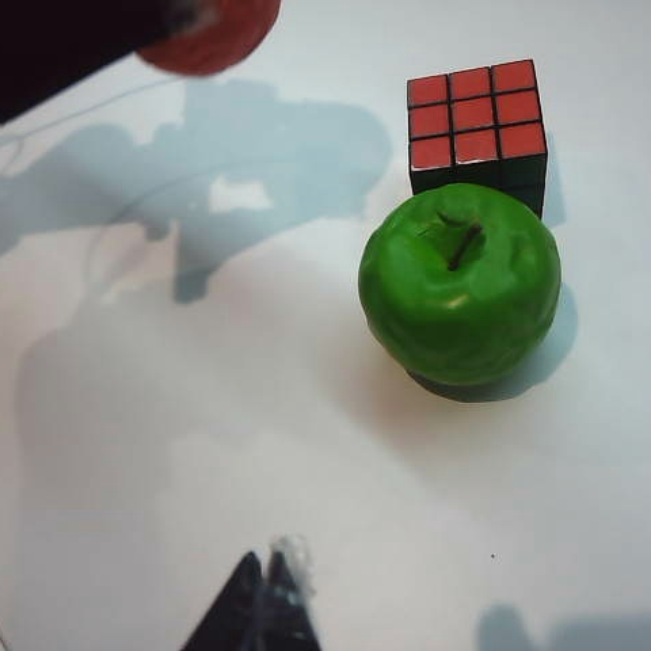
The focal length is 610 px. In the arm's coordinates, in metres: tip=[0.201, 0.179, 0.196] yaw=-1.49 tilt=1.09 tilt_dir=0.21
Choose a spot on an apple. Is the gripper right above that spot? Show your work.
Apple: at (460, 285)
Where the gripper would land: (405, 636)
Offset right in the picture ≈ 0.034 m
Offset up in the picture ≈ 0.109 m
Picture right, in the arm's axes = (cos(yaw), sin(yaw)) = (cos(-1.49), sin(-1.49)) = (0.081, -0.997)
Picture up, in the arm's axes = (-sin(yaw), cos(yaw)) = (0.997, 0.081)
Move = offset right × picture right + offset up × picture up = 0.034 × (0.081, -0.997) + 0.109 × (0.997, 0.081) = (0.111, -0.025) m
Target = tip + move = (0.201, 0.179) + (0.111, -0.025) = (0.312, 0.154) m
Distance to move = √(0.111² + (-0.025)²) = 0.114 m
Lined up (within 0.02 m)? 0.114 ≥ 0.02, so no
